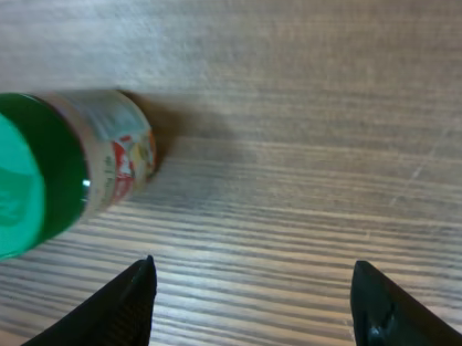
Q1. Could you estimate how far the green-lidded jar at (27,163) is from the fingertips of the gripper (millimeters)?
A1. 92 mm

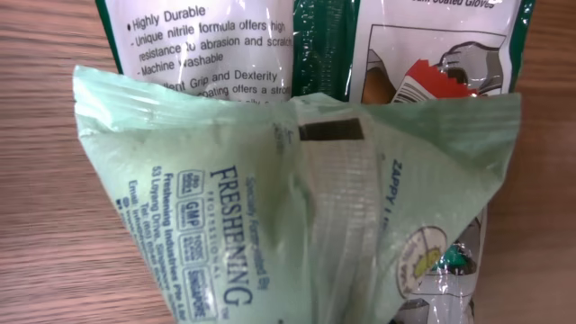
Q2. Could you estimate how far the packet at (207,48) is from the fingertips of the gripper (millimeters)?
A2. 71 mm

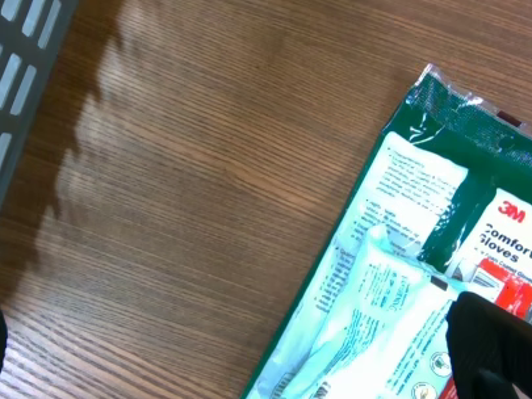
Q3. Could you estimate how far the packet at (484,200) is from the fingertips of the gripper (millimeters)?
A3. 220 mm

